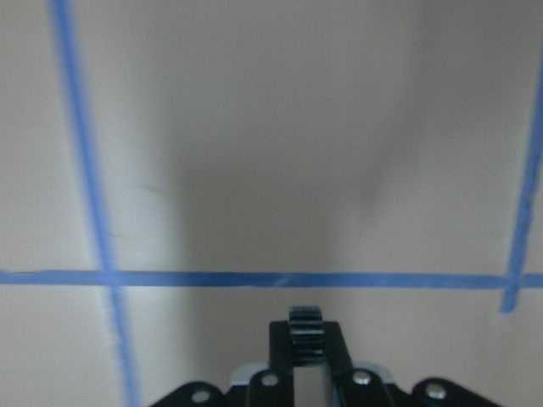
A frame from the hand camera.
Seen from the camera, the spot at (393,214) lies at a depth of 27 centimetres.
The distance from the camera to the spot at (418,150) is 25 centimetres.
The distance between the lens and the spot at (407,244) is 27 centimetres.
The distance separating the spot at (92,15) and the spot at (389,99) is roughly 18 centimetres.
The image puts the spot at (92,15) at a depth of 23 centimetres.
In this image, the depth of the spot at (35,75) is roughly 24 centimetres.
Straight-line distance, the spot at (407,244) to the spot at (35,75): 27 centimetres.
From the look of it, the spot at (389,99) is 24 centimetres from the camera.
